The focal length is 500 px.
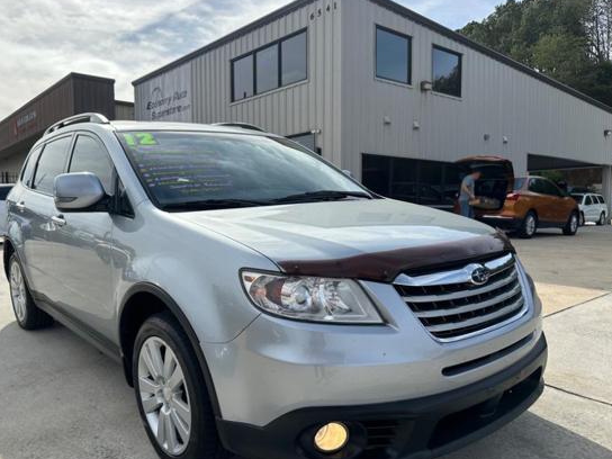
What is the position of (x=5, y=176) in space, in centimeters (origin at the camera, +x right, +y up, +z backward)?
(-1479, 263, -2432)

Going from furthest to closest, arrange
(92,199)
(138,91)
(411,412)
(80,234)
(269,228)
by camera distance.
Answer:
(138,91), (80,234), (92,199), (269,228), (411,412)

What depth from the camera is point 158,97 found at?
59.9 ft

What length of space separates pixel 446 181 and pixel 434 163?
722mm

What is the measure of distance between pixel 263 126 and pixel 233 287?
12.5 meters

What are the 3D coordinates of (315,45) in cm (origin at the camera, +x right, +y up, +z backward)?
(22, 432, -1198)

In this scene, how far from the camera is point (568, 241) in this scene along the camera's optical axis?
12953 millimetres

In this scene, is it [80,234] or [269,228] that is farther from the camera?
[80,234]

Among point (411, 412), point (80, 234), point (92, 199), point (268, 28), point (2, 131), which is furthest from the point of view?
point (2, 131)

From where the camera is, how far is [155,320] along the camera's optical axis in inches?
84.3

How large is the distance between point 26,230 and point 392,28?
1105 centimetres

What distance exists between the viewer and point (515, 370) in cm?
204

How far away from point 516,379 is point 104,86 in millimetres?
19489

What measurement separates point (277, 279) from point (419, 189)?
12.7 metres

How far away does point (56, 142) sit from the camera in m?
3.79

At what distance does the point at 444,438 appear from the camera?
183 centimetres

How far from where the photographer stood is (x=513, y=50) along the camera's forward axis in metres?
58.7

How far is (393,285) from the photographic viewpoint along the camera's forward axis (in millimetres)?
1768

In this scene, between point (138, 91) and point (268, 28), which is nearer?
point (268, 28)

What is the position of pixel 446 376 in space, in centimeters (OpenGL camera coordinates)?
(49, -51, -177)

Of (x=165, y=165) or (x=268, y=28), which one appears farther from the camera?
(x=268, y=28)

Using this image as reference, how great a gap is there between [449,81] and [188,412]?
14629 millimetres

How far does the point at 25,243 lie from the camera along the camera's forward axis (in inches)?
154
